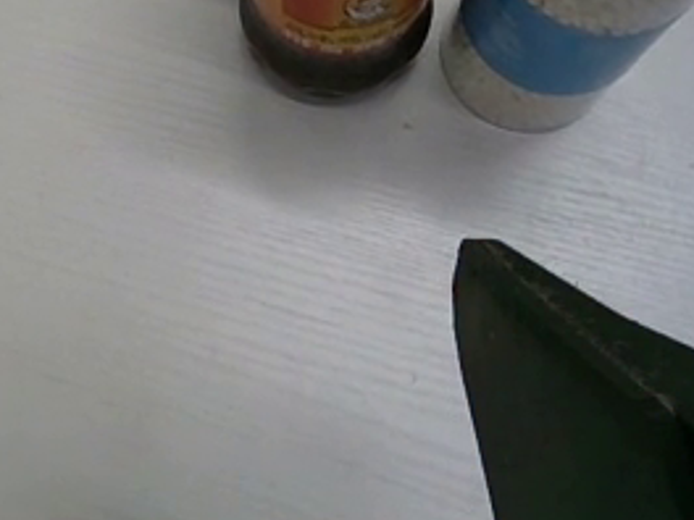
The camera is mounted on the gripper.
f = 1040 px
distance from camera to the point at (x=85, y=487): 33.6 centimetres
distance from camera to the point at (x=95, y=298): 34.6 centimetres
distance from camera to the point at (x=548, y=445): 11.4 centimetres
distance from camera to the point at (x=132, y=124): 35.7 centimetres
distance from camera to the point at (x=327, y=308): 35.1 centimetres
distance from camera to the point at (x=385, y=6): 28.8 centimetres
